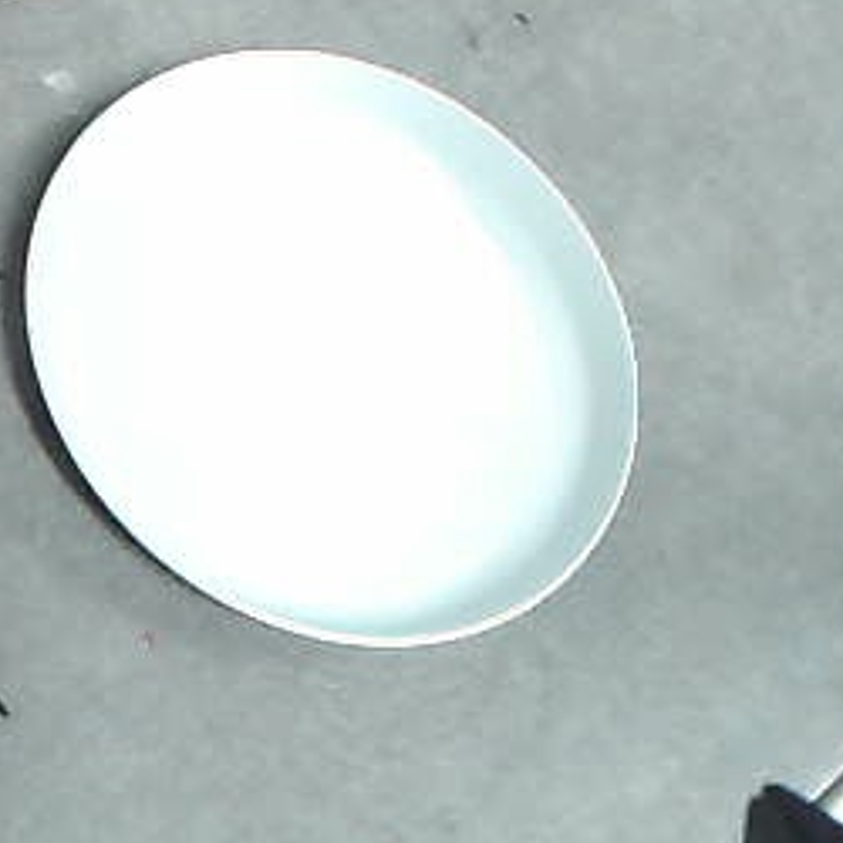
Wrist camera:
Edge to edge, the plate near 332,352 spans 190 millimetres.
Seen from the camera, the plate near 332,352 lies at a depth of 452 millimetres.
